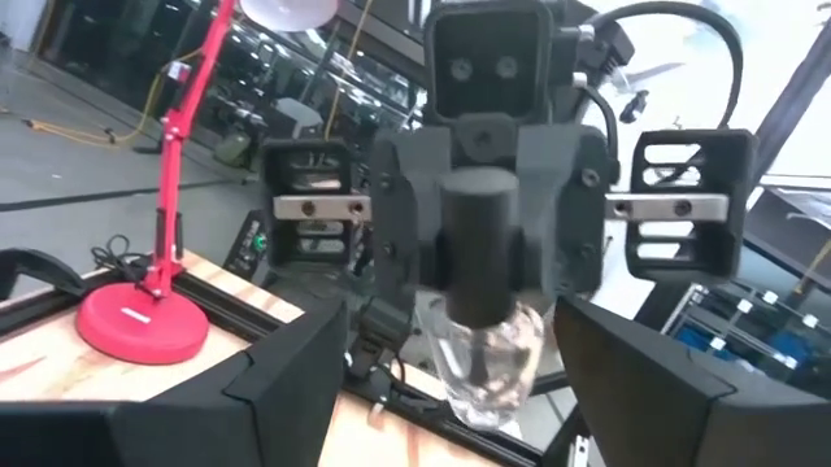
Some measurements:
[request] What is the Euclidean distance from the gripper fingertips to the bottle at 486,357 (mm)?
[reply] Roughly 16 mm
